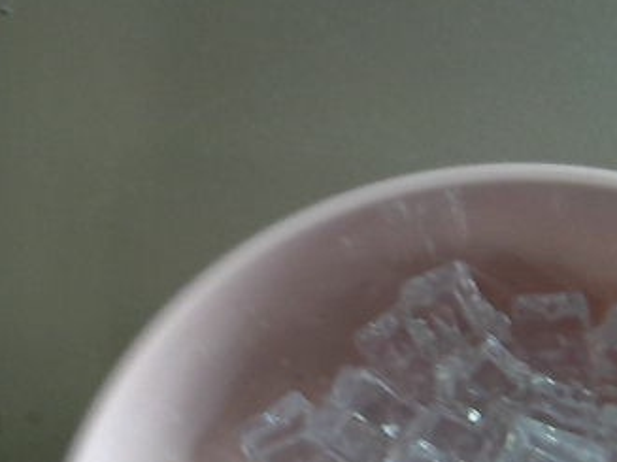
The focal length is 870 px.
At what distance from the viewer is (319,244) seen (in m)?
0.203

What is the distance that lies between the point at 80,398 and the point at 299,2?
5.82 inches

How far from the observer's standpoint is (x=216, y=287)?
198mm

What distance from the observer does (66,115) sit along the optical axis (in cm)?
28.5

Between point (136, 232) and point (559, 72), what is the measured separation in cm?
14.1

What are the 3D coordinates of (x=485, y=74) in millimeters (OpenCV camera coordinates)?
(54, -49, 281)

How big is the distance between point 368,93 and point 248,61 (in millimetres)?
40

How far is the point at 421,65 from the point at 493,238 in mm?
79

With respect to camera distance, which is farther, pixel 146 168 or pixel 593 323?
pixel 146 168

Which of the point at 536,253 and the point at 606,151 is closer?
the point at 536,253

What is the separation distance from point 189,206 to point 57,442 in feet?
0.294

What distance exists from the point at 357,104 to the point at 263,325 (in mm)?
87

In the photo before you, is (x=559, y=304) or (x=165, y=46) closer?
(x=559, y=304)

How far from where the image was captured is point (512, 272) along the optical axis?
0.239 m

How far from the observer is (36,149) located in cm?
28.5

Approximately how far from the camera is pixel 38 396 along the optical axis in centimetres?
28.1

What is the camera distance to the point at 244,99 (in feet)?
0.930

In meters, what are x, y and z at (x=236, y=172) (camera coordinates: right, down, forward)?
(-0.023, -0.019, 0.282)

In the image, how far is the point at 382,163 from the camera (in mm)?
281

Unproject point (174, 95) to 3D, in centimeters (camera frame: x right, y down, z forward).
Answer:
(-4.4, -4.5, 28.4)

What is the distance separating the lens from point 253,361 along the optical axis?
242 millimetres
